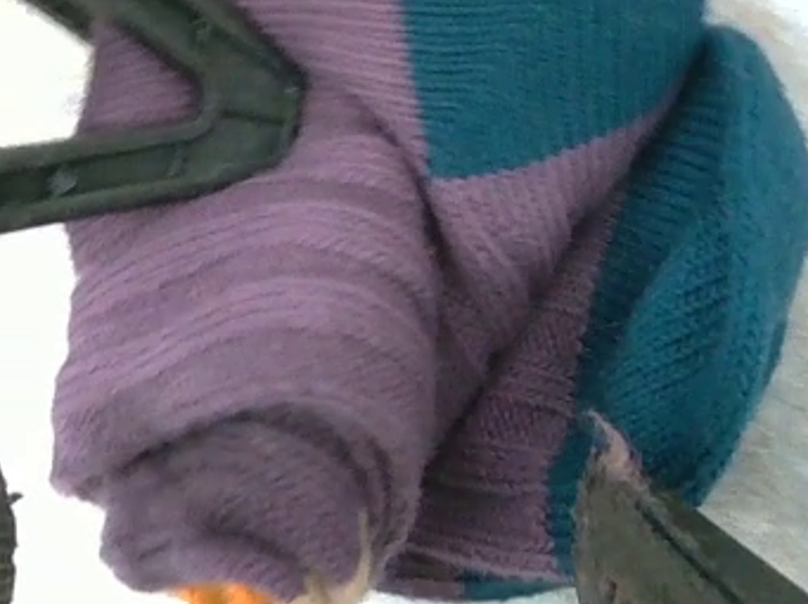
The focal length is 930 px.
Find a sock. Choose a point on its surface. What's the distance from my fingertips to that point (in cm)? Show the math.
Where the fingertips would meet: pixel (292, 505), depth ≈ 9.5 cm
Sock: pixel (529, 223), depth ≈ 10.9 cm
Forward = object depth - fingertip depth = 10.9 - 9.5 = 1.4 cm
Right of the fingertips ≈ 2.8 cm
Down from the fingertips ≈ -2.8 cm
Straight-line distance = sqrt(forward^2 + right^2 + down^2) = sqrt(1.4^2 + 2.8^2 + (-2.8)^2) = 4.2 cm
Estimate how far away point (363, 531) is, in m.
0.10
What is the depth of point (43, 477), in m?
0.17
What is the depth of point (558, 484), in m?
0.12
